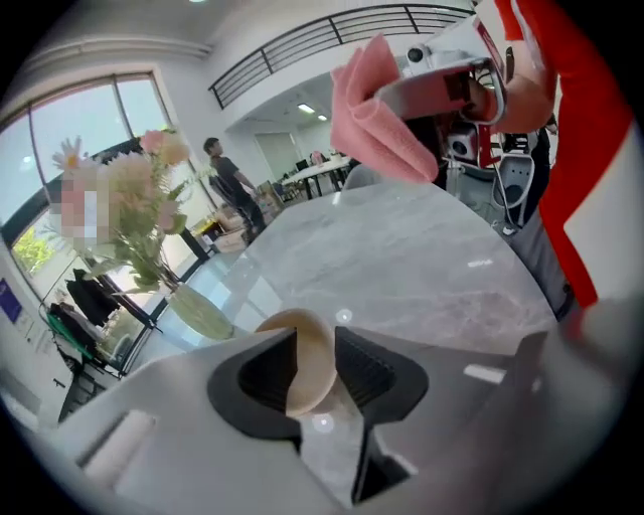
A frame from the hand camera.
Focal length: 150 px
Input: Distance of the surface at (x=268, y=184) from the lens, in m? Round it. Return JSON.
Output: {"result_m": 3.52}
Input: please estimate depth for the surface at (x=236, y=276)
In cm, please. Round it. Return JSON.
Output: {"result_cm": 43}
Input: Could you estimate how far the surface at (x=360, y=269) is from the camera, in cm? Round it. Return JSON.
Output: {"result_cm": 28}
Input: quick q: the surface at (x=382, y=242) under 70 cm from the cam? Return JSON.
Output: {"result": true}
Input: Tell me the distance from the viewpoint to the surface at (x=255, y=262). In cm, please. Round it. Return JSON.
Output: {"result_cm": 45}
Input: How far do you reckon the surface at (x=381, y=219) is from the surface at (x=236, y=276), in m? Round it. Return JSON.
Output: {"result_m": 0.45}
